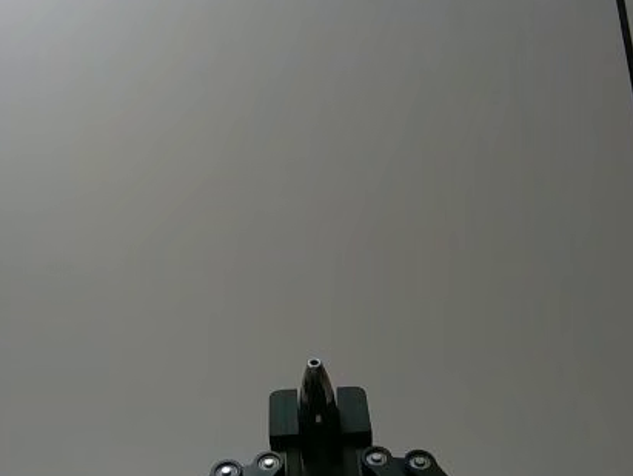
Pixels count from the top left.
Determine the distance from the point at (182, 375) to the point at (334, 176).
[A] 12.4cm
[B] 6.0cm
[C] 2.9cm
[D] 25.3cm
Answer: D
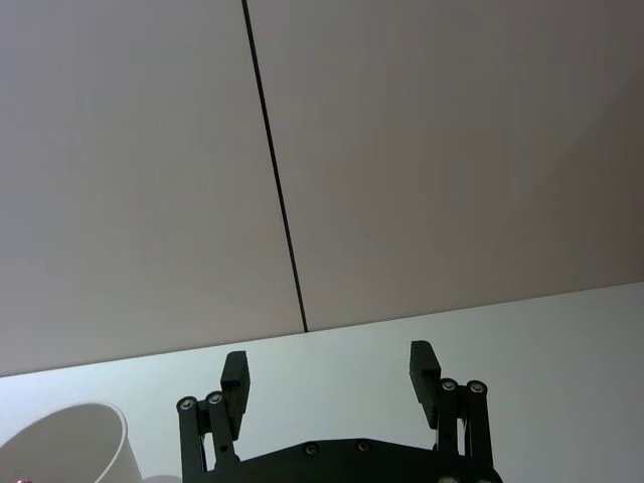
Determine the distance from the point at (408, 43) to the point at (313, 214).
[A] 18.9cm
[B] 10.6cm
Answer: A
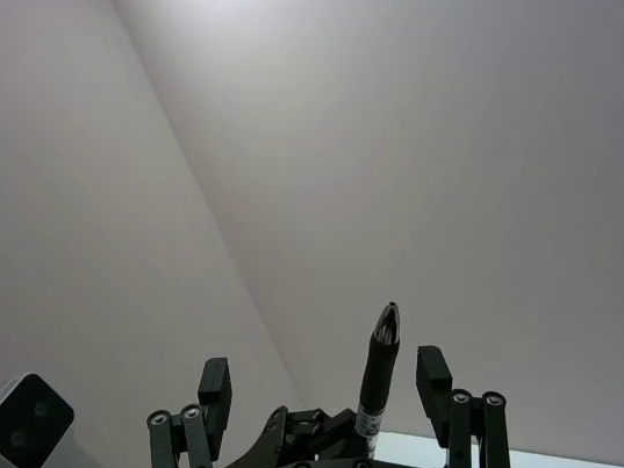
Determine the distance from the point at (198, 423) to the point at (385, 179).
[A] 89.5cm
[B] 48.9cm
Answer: B
